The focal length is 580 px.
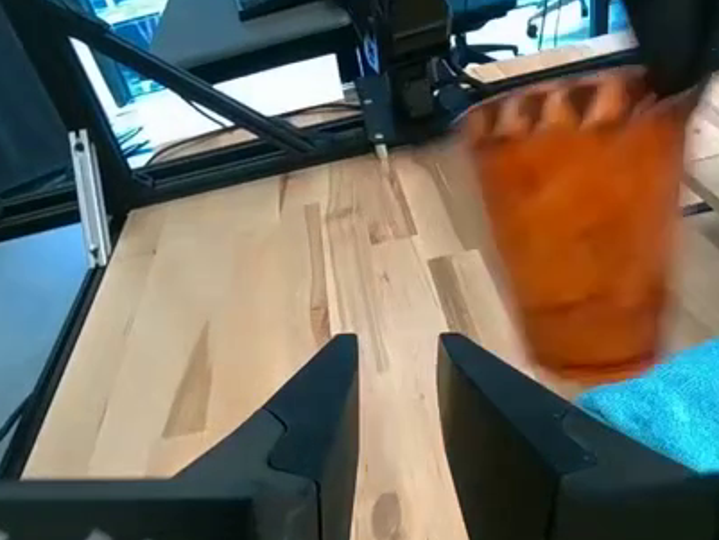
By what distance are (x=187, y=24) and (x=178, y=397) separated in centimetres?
94.1

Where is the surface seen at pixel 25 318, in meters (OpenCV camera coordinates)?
(-1.220, 0.177, 2.100)

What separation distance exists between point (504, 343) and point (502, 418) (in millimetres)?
352

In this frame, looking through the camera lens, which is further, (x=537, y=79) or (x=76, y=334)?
(x=537, y=79)

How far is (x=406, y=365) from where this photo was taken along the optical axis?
0.416 metres

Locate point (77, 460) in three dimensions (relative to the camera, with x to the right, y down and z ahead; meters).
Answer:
(-0.199, 0.134, 0.407)

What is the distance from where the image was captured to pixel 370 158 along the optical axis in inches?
26.49

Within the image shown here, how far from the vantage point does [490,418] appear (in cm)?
7.7

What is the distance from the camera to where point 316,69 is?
975 mm

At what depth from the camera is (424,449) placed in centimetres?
35.8

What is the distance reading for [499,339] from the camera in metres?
0.417

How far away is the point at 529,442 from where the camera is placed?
0.066 metres

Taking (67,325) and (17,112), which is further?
(17,112)

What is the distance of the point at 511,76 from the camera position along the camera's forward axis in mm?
746

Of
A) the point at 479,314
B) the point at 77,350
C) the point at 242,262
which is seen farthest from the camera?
the point at 242,262

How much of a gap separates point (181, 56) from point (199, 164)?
0.364m

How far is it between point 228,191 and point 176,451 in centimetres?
36.5

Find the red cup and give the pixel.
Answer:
(581, 219)
